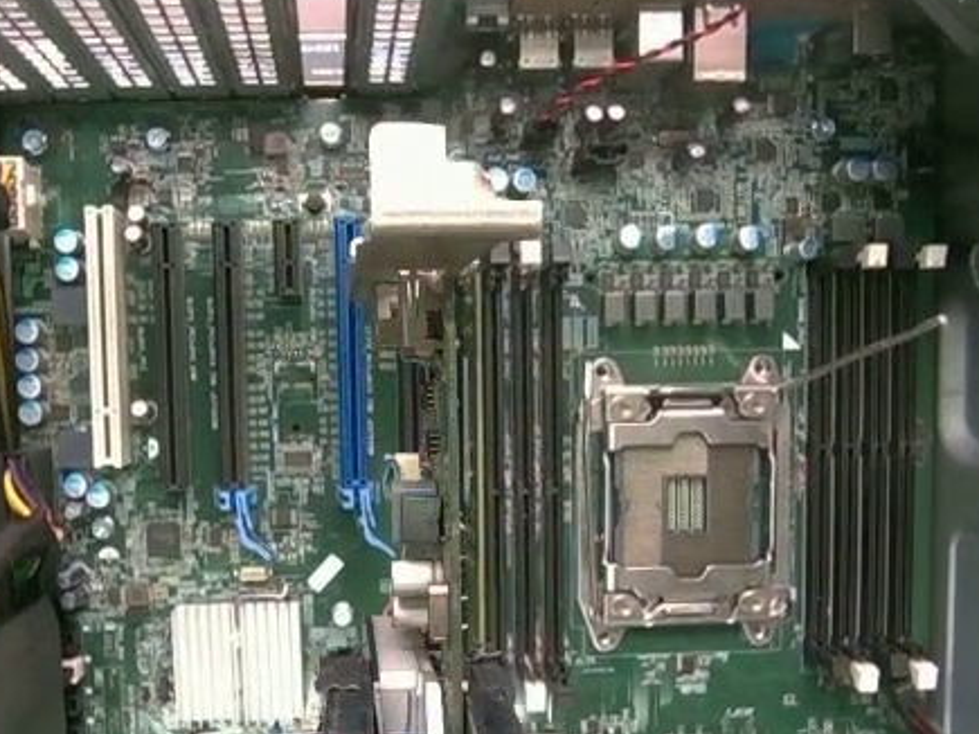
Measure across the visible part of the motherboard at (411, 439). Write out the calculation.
Physical size ≈ 30.4 cm
Edge pixels: (48, 453), (930, 420)
Size in the image = √((930 − 48)² + (453 − 420)²) = 883 px
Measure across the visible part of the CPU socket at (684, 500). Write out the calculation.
Physical size ≈ 8.2 cm
Edge pixels: (683, 387), (686, 625)
Size in the image = √((686 − 683)² + (625 − 387)²) = 238 px
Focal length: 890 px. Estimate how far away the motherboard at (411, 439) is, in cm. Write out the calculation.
Depth = focal length × physical size ÷ size in the image = 890 × 30.4 ÷ 883 = 30.6 cm
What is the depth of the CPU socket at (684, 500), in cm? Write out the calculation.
Depth = focal length × physical size ÷ size in the image = 890 × 8.2 ÷ 238 = 30.7 cm
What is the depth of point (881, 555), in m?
0.308
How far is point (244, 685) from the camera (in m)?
0.299
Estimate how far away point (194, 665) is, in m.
0.299
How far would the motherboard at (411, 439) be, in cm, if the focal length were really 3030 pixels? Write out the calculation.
Depth = focal length × physical size ÷ size in the image = 3030 × 30.4 ÷ 883 = 104.3 cm
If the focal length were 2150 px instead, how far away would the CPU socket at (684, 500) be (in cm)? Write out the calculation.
Depth = focal length × physical size ÷ size in the image = 2150 × 8.2 ÷ 238 = 74.1 cm
